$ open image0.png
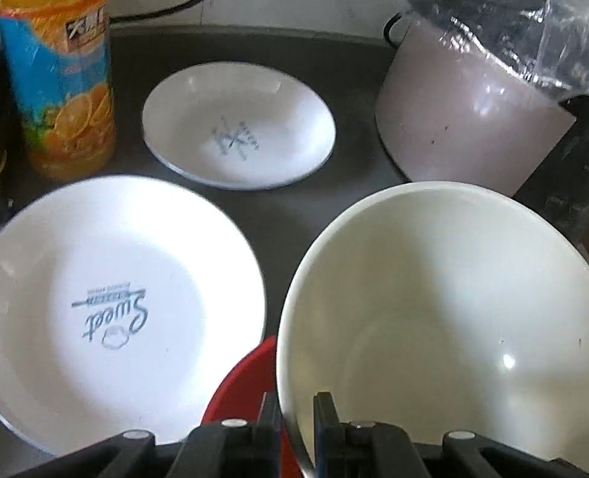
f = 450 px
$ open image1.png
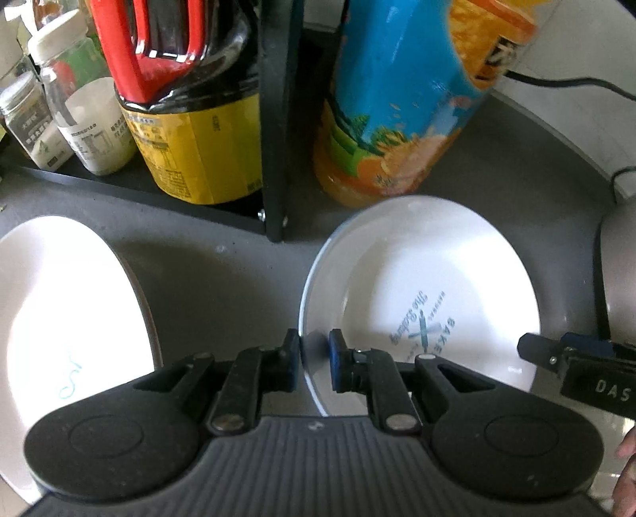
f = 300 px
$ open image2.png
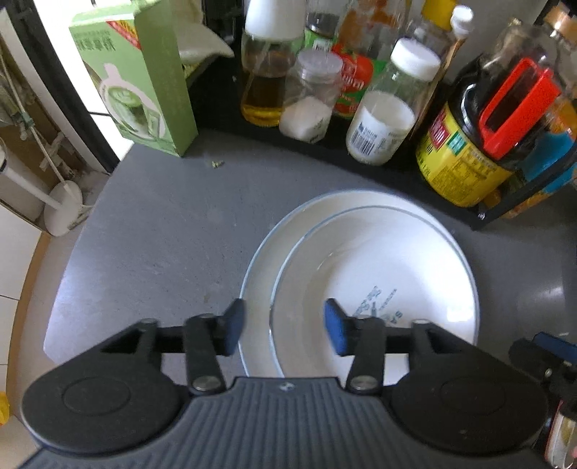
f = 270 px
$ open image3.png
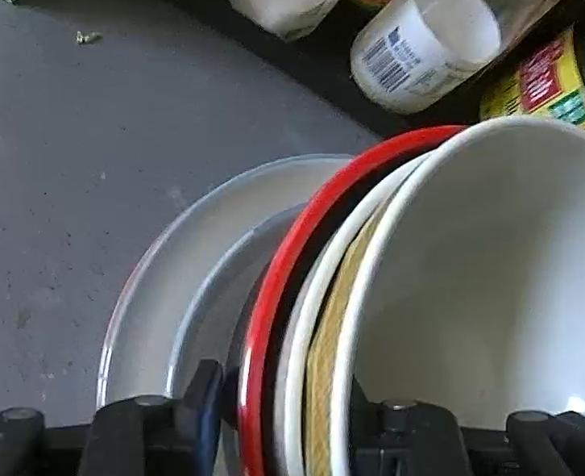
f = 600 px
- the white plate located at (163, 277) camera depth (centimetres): 20.6
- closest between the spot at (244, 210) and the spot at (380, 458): spot at (380, 458)
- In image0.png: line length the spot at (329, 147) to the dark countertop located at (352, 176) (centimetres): 4.6
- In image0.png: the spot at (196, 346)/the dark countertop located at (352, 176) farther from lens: dark countertop located at (352, 176)
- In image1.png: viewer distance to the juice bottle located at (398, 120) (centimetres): 12.1
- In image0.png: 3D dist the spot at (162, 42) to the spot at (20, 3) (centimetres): 23.5
